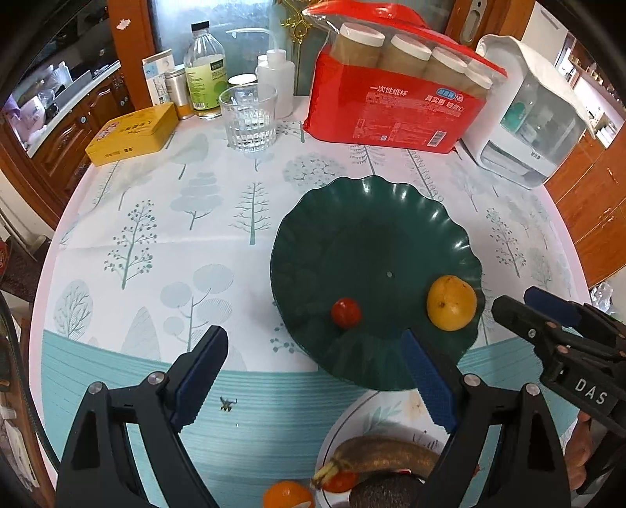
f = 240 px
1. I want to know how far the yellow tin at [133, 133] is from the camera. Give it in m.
0.27 m
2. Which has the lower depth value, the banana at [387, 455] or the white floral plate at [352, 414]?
the banana
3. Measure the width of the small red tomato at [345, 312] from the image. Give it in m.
0.03 m
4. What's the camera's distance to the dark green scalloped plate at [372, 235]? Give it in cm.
27 cm
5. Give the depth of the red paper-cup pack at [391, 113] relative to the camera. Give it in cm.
28 cm
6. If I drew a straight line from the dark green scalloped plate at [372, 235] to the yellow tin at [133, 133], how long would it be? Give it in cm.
41 cm
